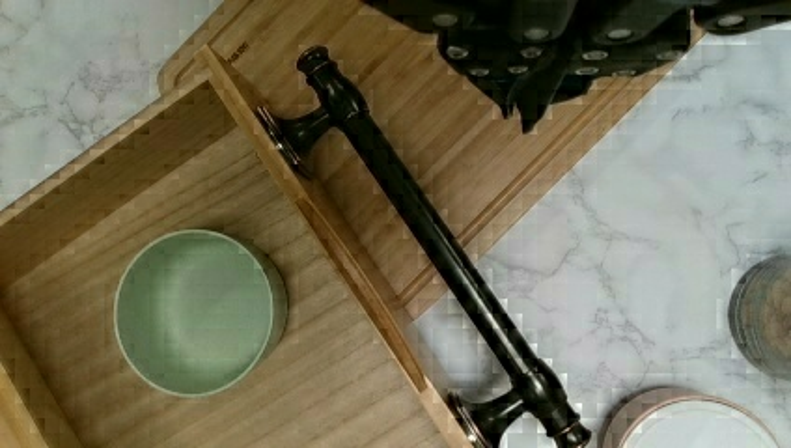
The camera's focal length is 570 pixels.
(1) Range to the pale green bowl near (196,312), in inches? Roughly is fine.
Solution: Roughly 17 in.
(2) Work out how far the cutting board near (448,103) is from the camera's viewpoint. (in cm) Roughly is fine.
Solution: Roughly 46 cm.
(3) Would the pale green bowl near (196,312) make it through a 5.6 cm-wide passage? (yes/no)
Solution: No.
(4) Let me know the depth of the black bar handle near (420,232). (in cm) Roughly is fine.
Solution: Roughly 38 cm.
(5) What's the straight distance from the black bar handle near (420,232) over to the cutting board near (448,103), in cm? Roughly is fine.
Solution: Roughly 13 cm.
